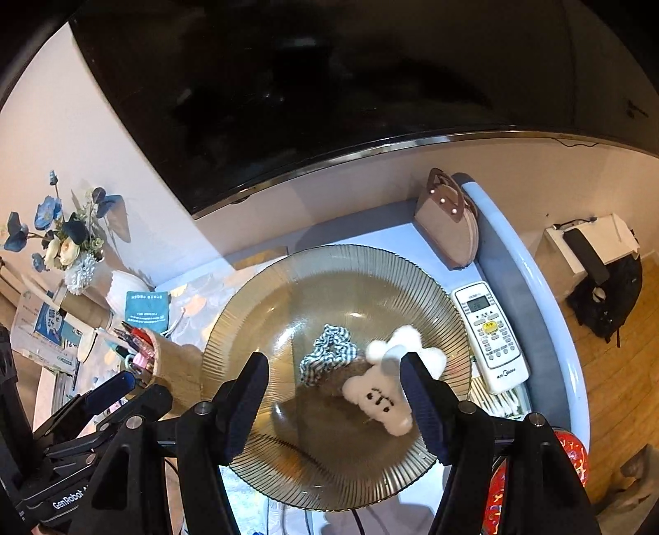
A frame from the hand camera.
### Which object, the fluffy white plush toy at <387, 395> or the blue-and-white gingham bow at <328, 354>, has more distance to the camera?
Probably the blue-and-white gingham bow.

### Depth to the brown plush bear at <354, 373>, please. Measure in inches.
That's 9.2 inches.

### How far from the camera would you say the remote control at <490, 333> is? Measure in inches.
8.9 inches or so.

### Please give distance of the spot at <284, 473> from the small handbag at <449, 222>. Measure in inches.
~12.9 inches

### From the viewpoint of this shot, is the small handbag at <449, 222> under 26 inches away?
yep

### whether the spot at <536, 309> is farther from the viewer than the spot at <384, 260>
nope

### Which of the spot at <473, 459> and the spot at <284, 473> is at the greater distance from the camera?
Farther: the spot at <284, 473>

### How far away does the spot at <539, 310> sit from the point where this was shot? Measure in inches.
6.7 inches or so.

